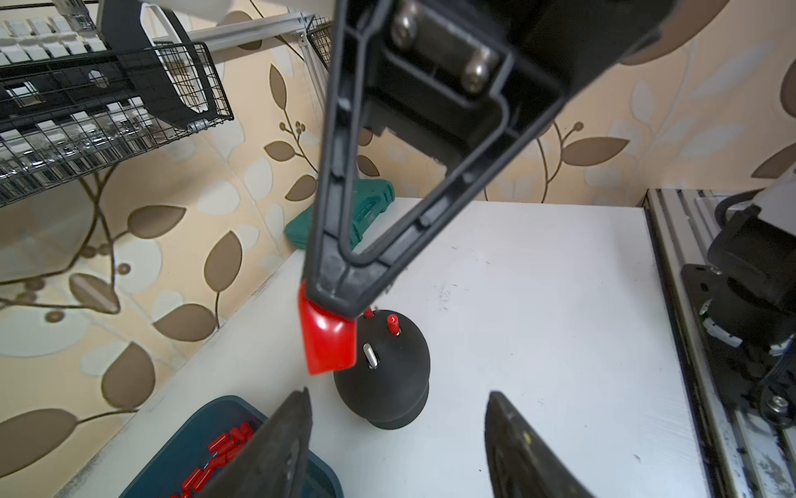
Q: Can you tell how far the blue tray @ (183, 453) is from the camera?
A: 33.7 cm
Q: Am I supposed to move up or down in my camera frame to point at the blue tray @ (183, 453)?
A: down
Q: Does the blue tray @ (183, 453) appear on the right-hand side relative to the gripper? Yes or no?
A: no
